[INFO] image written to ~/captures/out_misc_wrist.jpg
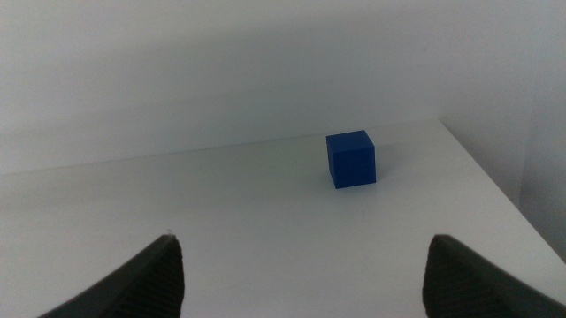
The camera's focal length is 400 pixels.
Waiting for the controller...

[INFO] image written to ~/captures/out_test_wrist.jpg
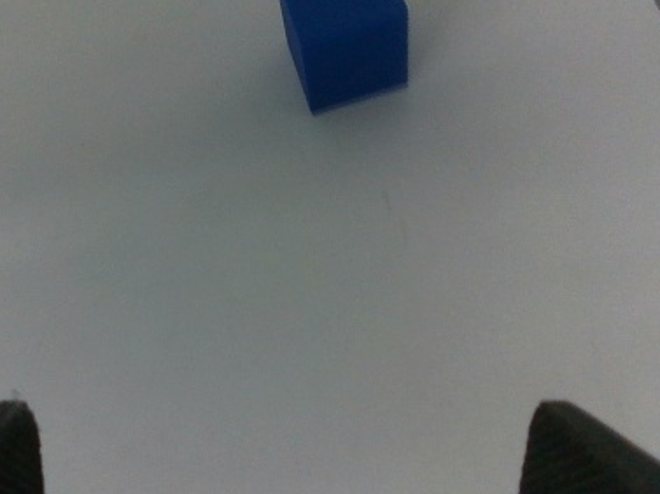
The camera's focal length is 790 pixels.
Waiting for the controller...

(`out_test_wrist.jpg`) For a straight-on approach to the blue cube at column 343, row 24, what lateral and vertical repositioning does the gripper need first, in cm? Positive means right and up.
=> (4.0, 4.3)
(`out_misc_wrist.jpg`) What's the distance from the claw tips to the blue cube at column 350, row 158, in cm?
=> 36.0
